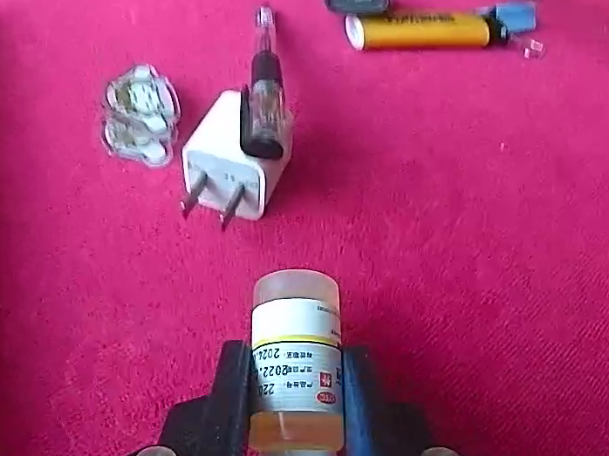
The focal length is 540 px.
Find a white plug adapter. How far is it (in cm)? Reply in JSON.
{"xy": [219, 168], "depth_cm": 15.7}
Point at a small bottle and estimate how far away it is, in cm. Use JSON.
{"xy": [297, 325], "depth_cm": 11.1}
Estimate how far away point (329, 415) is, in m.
0.10
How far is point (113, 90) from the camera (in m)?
0.18
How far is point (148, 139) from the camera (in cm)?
18.0
